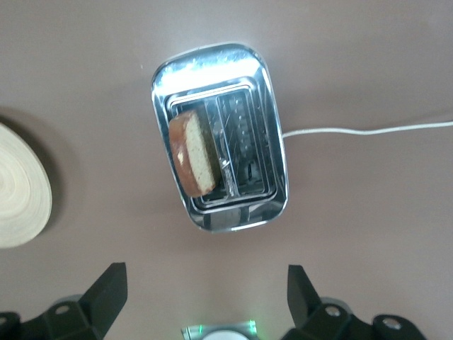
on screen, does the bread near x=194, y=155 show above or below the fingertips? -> above
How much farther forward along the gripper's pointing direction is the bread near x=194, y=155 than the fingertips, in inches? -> 6.8 inches
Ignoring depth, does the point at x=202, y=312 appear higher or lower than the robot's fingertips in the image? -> lower
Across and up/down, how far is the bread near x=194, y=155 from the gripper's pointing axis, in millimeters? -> 28 millimeters left, then 59 millimeters up
